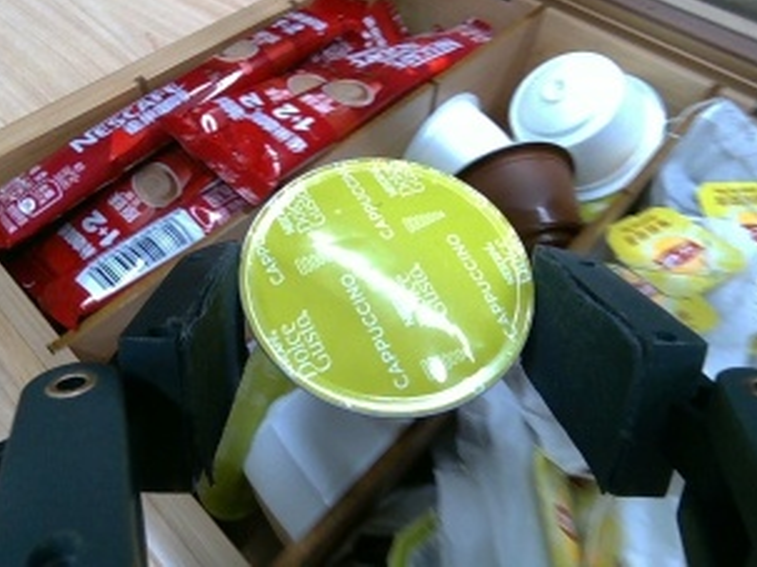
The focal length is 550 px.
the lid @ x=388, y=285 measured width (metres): 0.046
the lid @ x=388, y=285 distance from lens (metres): 0.084
